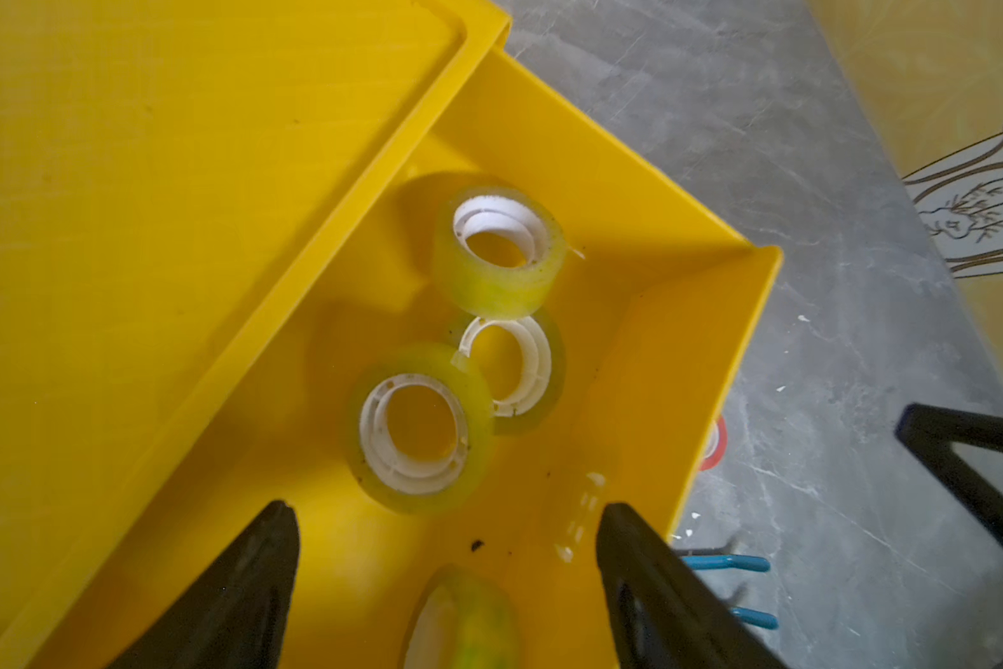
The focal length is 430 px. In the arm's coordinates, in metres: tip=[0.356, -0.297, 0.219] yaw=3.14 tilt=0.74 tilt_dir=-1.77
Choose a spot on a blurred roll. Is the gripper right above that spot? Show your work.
Blurred roll: at (461, 621)
Where the gripper would land: (419, 493)
Error right in the picture ≈ 0.013 m
Error up in the picture ≈ -0.035 m
Picture right, in the arm's axes = (cos(yaw), sin(yaw)) = (cos(3.14), sin(3.14)) = (-1.000, 0.002)
Picture up, in the arm's axes = (-sin(yaw), cos(yaw)) = (-0.002, -1.000)
Move = error right × picture right + error up × picture up = 0.013 × (-1.000, 0.002) + (-0.035) × (-0.002, -1.000) = (-0.013, 0.035) m
Goal = tip + move = (0.356, -0.297) + (-0.013, 0.035) = (0.343, -0.262) m
Distance to move = √((-0.013)² + 0.035²) = 0.037 m
Lined up (within 0.02 m)? 0.037 ≥ 0.02, so no
